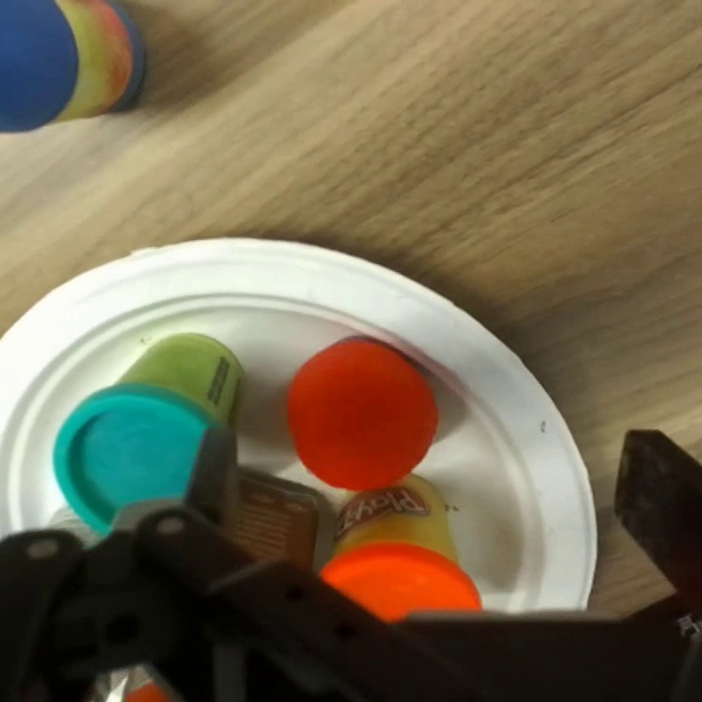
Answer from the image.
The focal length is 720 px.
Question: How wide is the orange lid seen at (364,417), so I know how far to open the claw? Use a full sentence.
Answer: The orange lid seen at (364,417) measures 0.043 m across.

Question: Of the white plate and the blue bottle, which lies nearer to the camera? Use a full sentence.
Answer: Of the white plate and the blue bottle, nearest the camera position is the blue bottle.

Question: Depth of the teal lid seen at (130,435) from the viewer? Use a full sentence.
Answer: From where the picture was taken, the teal lid seen at (130,435) is about 0.193 m away.

